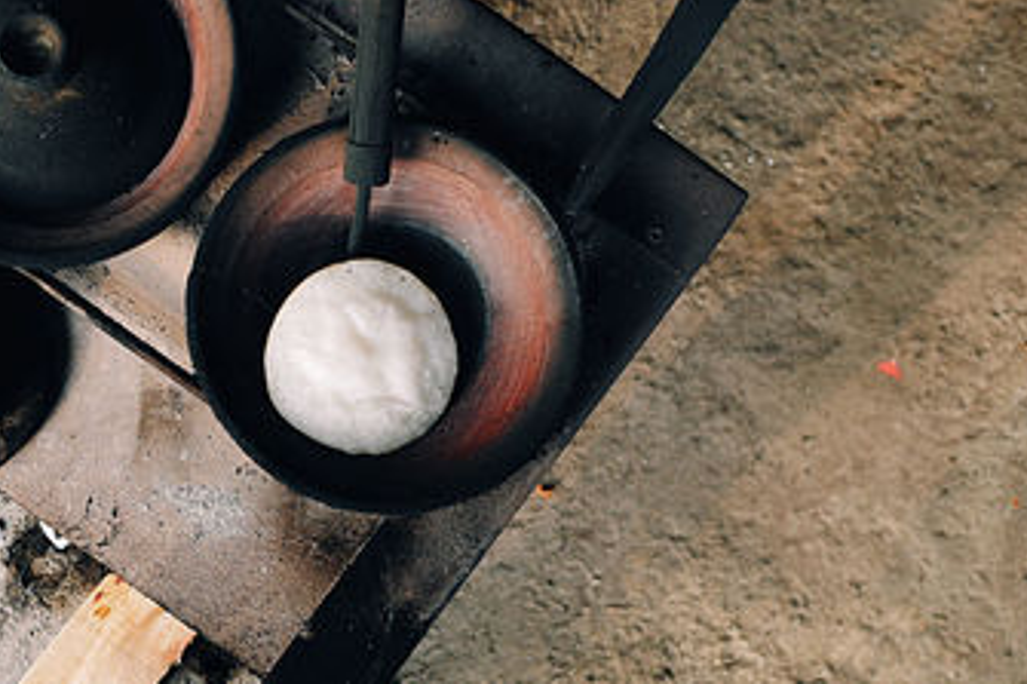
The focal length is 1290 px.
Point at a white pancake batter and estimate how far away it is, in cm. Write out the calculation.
Pixel: (363, 357)
Endpoints: (360, 259), (363, 452)
Span in pixels = sqrt((363 - 360)^2 + (452 - 259)^2) = 193 px
Actual span ≈ 8.5 cm
Depth = focal length * actual span / span in pixels = 1290 * 8.5 / 193 = 56.8 cm
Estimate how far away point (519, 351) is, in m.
0.586
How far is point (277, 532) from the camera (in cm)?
67.8
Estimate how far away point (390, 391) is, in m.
0.568
